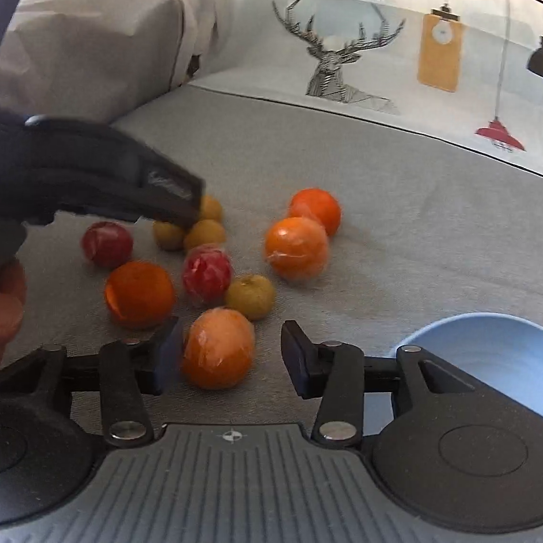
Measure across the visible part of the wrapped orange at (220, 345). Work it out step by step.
Physical size ~ 4.1 cm
Edges: (213, 390), (226, 307)
Size in the image = sqrt((226 - 213)**2 + (390 - 307)**2) = 84 px
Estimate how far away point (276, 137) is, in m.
0.344
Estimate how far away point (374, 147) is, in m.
0.337
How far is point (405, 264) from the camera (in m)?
0.230
